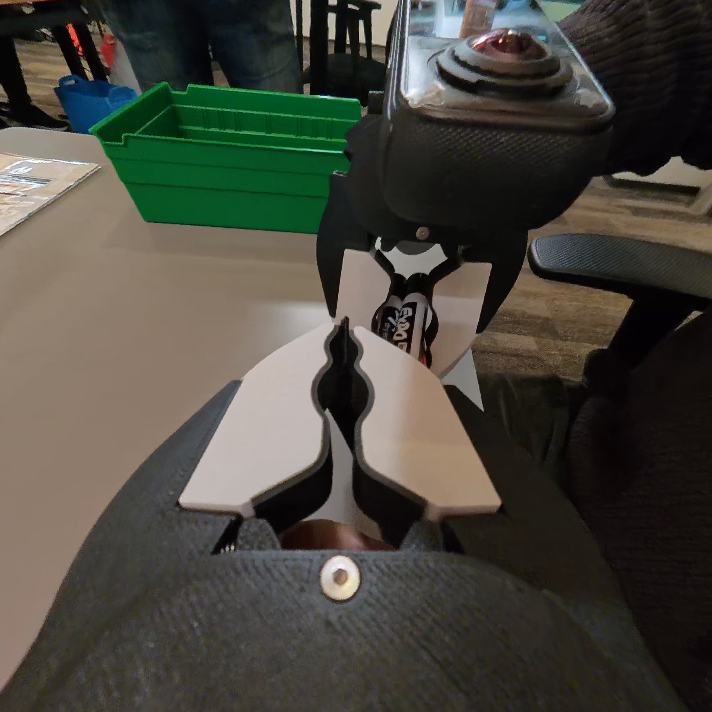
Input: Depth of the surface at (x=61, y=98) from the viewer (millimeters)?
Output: 2020 millimeters
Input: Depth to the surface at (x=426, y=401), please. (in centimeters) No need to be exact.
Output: 9 centimeters
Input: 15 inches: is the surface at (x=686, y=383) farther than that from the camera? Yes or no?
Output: No
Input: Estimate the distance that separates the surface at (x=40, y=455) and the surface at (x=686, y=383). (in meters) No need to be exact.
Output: 0.45 meters
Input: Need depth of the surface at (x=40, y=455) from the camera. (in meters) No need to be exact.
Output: 0.22 meters
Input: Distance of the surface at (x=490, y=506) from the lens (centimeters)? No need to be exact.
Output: 7 centimeters
